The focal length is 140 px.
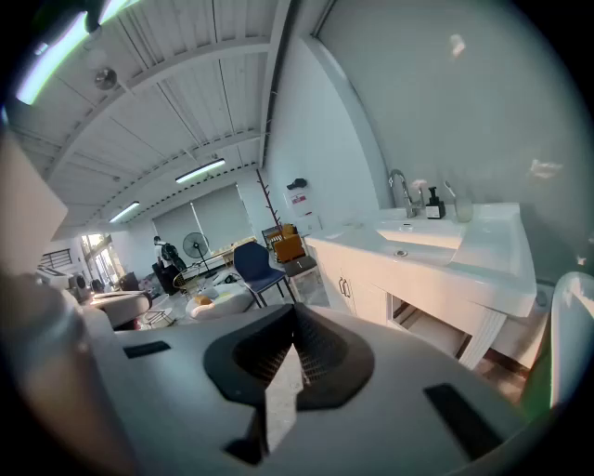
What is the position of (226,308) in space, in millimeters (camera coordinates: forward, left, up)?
(1563, 890, -931)

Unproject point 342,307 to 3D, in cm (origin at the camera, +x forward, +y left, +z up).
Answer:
(89.6, -31.8, -50.6)

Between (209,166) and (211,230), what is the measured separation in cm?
215.8

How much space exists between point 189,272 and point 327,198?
4992 mm

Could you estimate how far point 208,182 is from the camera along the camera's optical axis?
3881 mm

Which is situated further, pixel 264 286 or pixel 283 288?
pixel 283 288

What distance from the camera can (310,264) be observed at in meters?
1.49

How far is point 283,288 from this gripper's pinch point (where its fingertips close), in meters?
2.00

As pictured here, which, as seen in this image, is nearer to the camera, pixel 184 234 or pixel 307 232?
pixel 307 232

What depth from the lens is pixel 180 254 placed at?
3.93 m

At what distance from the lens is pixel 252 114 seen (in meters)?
2.09

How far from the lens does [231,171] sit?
13.167 feet

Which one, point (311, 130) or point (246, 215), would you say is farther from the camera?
point (246, 215)

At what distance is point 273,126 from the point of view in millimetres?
2273

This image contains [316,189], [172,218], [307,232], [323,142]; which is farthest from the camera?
[172,218]

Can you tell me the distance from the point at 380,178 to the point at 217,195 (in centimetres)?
450.8

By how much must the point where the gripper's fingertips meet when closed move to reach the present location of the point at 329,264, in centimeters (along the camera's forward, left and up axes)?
(71.9, -20.8, -12.4)

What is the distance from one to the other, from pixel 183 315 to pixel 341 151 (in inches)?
147.40

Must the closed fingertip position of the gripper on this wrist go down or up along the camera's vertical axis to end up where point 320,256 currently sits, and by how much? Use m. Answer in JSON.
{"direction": "down", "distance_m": 0.087}

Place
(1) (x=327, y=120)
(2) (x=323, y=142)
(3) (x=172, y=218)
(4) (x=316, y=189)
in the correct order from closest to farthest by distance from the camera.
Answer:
(1) (x=327, y=120) < (2) (x=323, y=142) < (4) (x=316, y=189) < (3) (x=172, y=218)

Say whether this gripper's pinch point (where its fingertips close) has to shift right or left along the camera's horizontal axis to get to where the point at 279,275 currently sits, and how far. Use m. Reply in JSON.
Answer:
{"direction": "left", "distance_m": 0.178}

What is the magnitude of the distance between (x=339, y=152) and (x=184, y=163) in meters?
3.30

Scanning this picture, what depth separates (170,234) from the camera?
3.71 metres

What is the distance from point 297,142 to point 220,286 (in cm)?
256.7

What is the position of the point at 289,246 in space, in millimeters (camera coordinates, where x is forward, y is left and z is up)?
(2576, 141, -215)

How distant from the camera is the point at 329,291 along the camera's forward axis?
3.404 ft

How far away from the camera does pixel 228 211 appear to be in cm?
419.4
